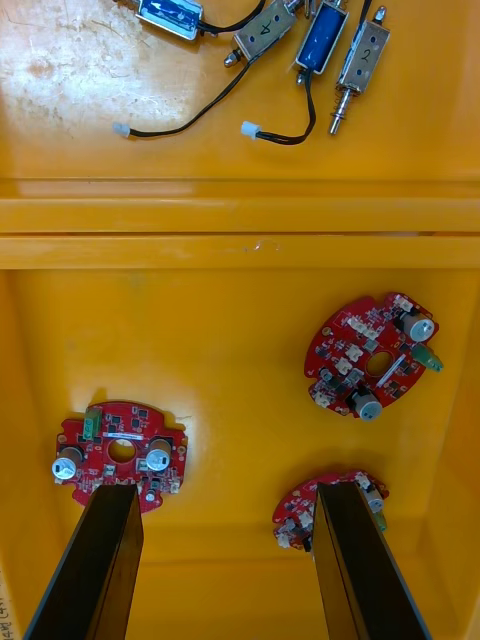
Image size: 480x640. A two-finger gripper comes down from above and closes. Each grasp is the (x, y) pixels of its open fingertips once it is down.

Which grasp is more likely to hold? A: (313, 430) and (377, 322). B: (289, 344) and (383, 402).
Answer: B

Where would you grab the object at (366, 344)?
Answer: [[294, 344], [389, 411]]

